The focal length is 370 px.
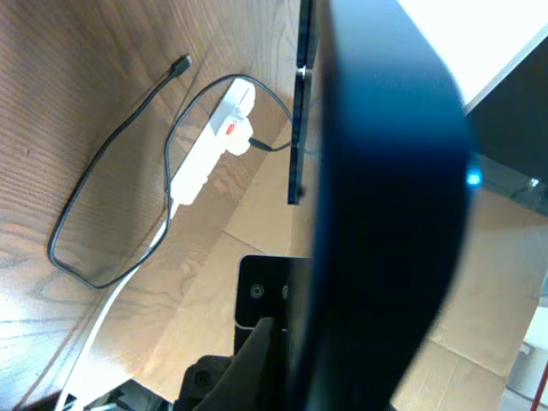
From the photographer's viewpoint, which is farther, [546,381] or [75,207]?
[546,381]

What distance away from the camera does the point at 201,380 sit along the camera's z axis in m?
0.186

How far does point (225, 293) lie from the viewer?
3.127ft

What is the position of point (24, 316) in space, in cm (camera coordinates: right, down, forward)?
(-24.9, 11.2, 39.0)

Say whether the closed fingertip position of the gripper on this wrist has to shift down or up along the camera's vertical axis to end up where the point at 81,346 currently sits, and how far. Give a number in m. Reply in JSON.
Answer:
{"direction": "down", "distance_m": 0.166}

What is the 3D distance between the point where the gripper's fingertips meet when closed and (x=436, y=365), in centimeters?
93.0

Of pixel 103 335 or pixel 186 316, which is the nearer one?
pixel 103 335

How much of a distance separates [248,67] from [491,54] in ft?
1.231

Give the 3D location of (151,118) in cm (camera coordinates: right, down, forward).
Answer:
(-13.4, -9.6, 42.0)

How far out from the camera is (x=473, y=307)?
0.873m

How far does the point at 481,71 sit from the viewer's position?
0.578 m

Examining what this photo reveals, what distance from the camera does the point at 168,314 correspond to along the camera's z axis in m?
0.917

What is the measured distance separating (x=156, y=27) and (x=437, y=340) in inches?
34.71

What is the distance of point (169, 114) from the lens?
1.472 ft

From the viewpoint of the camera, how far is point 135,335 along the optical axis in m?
0.754

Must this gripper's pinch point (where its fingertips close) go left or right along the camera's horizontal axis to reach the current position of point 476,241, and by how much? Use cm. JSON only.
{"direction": "right", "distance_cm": 50.9}

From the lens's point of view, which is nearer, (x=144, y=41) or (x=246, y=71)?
(x=144, y=41)

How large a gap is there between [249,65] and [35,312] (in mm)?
437

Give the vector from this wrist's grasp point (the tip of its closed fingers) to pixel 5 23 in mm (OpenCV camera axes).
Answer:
(-163, -140, 134)

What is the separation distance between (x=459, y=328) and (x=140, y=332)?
0.734 m

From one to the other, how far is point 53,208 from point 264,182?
66.3 centimetres

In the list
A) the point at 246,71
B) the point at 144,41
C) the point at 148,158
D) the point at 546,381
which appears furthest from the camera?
the point at 546,381

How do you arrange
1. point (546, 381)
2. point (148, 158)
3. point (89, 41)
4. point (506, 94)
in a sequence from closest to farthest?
point (89, 41) < point (148, 158) < point (506, 94) < point (546, 381)

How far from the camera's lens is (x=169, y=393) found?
36.45 inches

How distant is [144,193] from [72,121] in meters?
0.183

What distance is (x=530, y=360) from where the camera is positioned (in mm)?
2929

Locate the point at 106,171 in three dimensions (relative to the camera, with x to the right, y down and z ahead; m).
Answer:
(-0.170, -0.035, 0.394)
